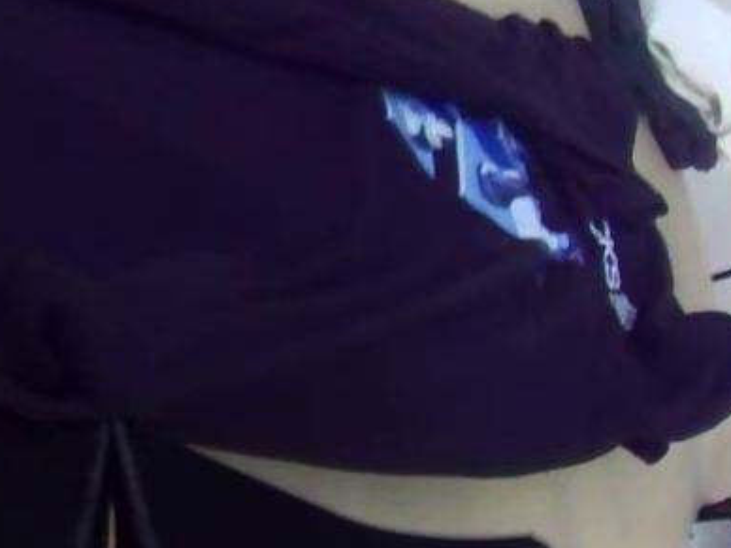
Which is the far one, the shirt near [155, 183] or point [445, 95]?

Point [445, 95].

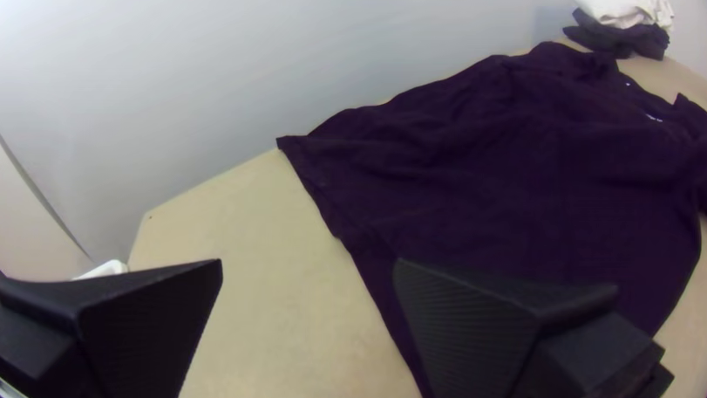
Which is the far one, the shirt near [520, 187] or point [472, 110]?

Point [472, 110].

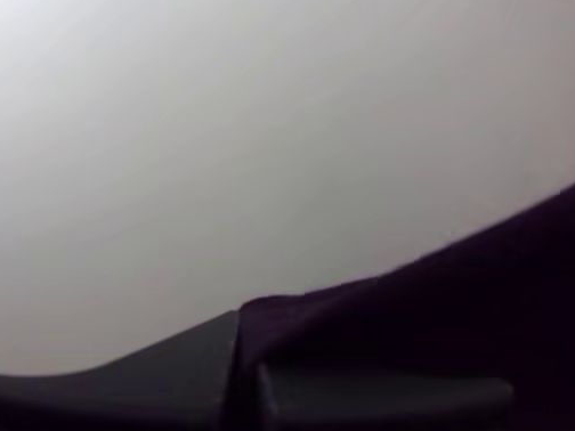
Which is the far one, point [486, 37] or point [90, 291]?

Point [486, 37].

